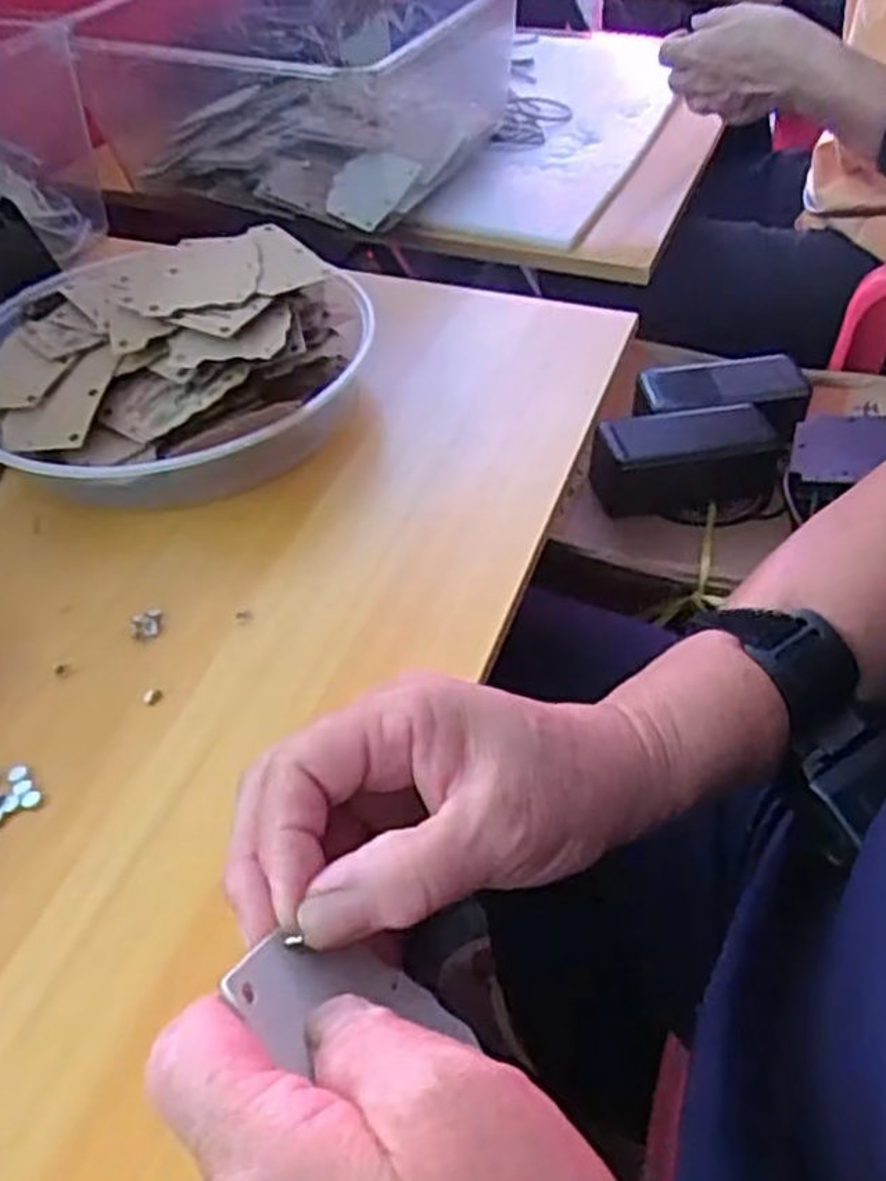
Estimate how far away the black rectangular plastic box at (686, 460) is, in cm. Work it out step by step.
Endpoints: (588, 473), (784, 452)
True span ≈ 14.4 cm
Span in the image = √((784 - 588)² + (473 - 452)²) = 197 px
Focal length ≈ 910 px
Distance = focal length × true span / span in the image = 910 × 14.4 / 197 = 66.5 cm
